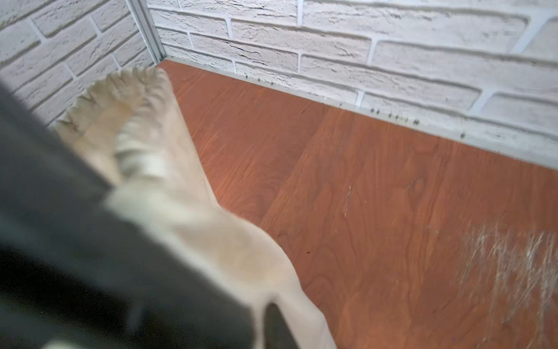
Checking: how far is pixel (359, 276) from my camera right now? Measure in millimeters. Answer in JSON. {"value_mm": 322}
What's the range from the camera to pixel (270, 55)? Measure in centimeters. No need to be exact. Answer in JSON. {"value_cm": 54}
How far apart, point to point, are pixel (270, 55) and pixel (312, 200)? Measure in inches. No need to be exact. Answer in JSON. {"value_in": 13}
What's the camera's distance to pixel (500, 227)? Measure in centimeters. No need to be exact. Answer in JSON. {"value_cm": 36}
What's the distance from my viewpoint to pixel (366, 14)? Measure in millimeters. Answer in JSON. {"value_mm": 413}
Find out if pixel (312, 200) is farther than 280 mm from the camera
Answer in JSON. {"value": true}
